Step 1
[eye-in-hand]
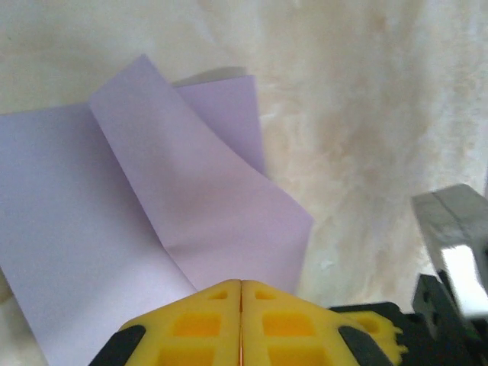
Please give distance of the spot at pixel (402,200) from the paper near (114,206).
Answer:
The distance is about 23.5 centimeters.
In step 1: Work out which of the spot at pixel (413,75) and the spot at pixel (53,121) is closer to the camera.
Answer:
Should be the spot at pixel (53,121).
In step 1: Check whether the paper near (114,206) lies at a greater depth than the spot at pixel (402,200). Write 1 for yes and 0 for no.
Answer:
0
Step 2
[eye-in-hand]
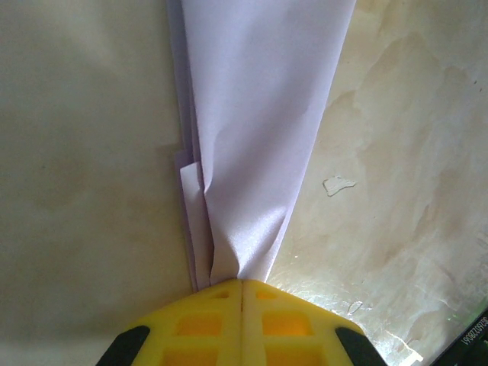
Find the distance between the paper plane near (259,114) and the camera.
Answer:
7.4 centimeters or so.
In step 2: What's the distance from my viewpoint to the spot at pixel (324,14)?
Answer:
Approximately 7.5 centimeters.
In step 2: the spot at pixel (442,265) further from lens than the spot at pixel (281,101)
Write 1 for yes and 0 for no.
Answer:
1
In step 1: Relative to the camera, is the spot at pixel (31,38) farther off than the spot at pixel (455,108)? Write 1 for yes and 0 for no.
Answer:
0
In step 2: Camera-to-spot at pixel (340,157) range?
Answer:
The spot at pixel (340,157) sits about 9.9 centimeters away.
